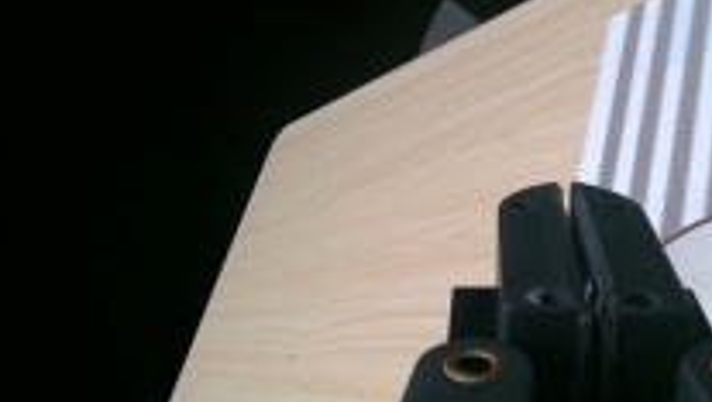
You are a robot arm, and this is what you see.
- I'm trying to figure out if the spot at pixel (710, 39) or the spot at pixel (211, 149) is closer to the camera. Which?
- the spot at pixel (710, 39)
- Distance between the spot at pixel (710, 39) and the spot at pixel (166, 183) please
Measure in m.
- My estimate is 1.17 m.
- From where this photo was taken, how far away is the spot at pixel (180, 139)? Measure in m.
- It's roughly 1.42 m from the lens.
- How far does the camera sit from the spot at pixel (245, 132)? Measure in m.
- Close to 1.49 m.
- distance from camera to the spot at pixel (166, 183)? Measure in m.
- The depth is 1.40 m.
